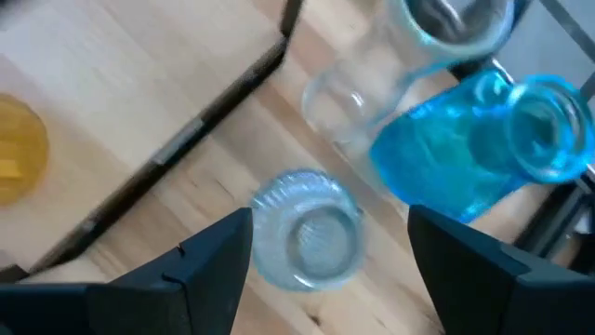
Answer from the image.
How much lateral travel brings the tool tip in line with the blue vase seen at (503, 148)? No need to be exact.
Roughly 7 cm to the right for the blue vase seen at (503, 148).
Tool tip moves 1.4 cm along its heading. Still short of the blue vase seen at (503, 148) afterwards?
Yes.
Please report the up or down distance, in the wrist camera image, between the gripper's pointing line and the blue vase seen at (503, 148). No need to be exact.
Just 2 cm up.
